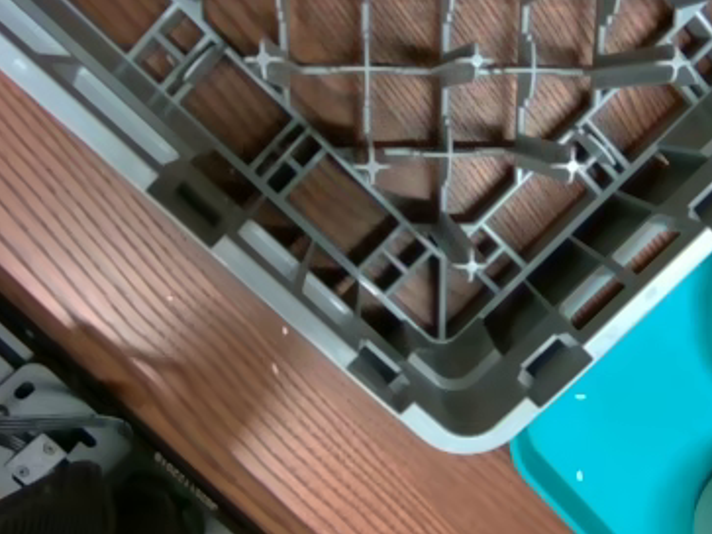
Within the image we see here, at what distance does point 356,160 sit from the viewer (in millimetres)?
311

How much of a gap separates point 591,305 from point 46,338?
27.4 centimetres

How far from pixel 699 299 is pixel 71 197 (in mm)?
336

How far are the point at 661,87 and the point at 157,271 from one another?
0.889ft

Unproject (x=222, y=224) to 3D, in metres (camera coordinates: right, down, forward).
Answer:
(-0.048, -0.015, 0.239)

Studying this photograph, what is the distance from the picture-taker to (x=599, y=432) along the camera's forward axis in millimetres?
360

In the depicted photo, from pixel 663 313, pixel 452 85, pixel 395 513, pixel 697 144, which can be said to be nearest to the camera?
pixel 697 144

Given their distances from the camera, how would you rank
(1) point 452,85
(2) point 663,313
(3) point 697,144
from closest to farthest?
(3) point 697,144 < (1) point 452,85 < (2) point 663,313

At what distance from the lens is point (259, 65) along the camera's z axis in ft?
0.929

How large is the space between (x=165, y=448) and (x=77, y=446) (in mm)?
48

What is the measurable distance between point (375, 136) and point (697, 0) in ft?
0.524

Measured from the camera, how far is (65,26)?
0.281 m

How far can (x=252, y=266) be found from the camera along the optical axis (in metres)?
0.232

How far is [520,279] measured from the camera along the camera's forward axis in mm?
317

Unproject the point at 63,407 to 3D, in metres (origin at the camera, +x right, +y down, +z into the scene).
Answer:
(-0.143, 0.070, 0.329)

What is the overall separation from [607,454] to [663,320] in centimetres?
8.7

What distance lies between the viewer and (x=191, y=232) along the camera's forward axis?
0.227 metres

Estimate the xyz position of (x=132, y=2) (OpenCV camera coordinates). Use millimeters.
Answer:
(-101, -120, 302)

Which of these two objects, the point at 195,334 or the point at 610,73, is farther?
the point at 195,334

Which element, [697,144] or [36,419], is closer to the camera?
[697,144]

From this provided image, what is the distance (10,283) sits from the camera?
0.341 metres

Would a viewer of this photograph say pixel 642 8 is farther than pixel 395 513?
No

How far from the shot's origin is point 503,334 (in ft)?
0.974
